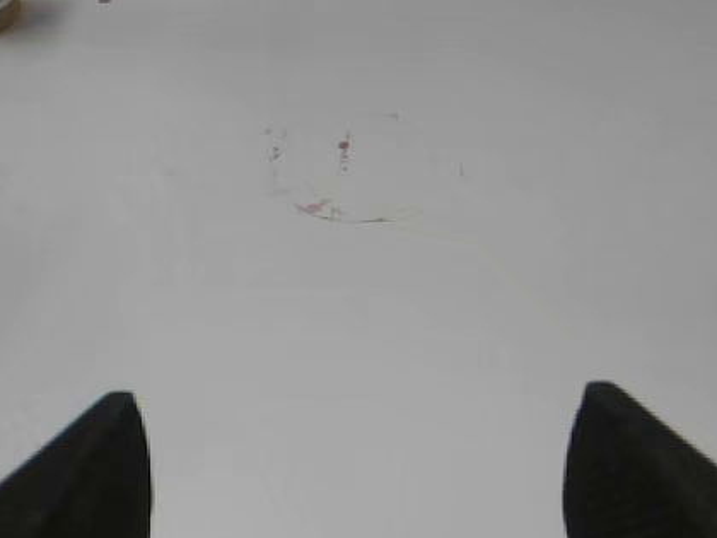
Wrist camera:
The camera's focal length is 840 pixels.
Q1. Measure the straight-line distance from point 198,332 to point 273,335.
(A) 4.3 inches (B) 1.4 inches (C) 2.4 inches
A1. B

Q2. Measure the straight-line distance from point 495,494 to point 693,79.
(A) 5.1 inches (B) 12.2 inches (C) 7.8 inches (D) 18.9 inches
A2. B

Q3. Measure the straight-line distance from point 543,14 to point 651,171.
(A) 6.1 inches (B) 3.1 inches
A3. A

Q4. How far away does point 198,332 sit from the point where this was shot?
(A) 9.7 inches (B) 23.6 inches (C) 15.2 inches (D) 6.2 inches
A4. C

